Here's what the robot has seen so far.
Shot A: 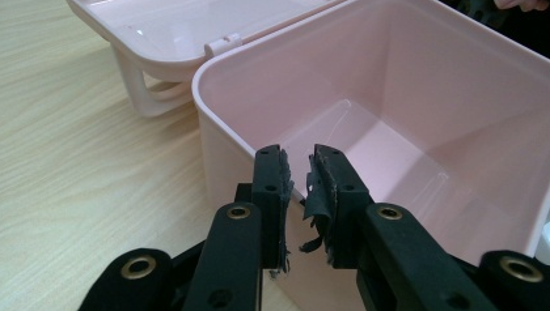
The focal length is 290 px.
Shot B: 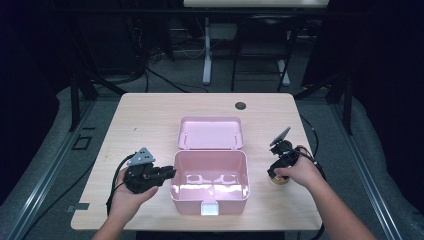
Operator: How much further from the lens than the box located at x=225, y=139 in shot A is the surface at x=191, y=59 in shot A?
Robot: Approximately 0.050 metres
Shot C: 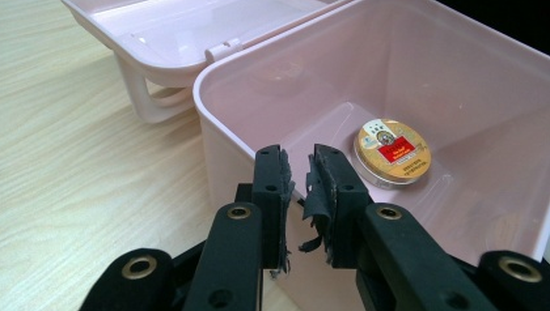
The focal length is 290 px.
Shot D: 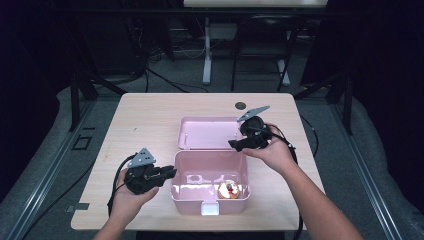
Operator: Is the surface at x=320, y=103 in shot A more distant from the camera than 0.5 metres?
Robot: No
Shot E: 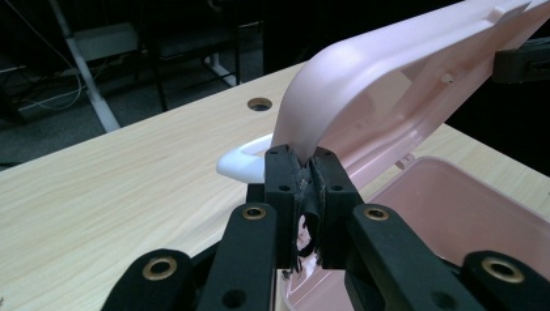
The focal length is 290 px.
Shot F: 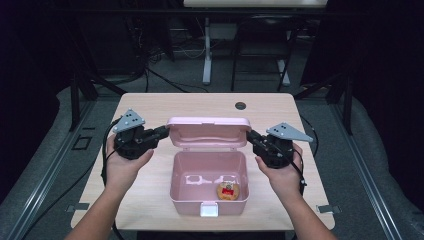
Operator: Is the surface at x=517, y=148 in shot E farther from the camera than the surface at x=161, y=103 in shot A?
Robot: Yes
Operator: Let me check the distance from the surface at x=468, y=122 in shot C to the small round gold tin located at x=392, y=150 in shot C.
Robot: Approximately 0.070 metres
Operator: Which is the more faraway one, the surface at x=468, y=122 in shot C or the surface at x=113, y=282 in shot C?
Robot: The surface at x=468, y=122 in shot C
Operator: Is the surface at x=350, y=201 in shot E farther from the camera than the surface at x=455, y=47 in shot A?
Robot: No
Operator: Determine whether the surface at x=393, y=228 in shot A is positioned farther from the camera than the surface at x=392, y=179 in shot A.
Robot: No
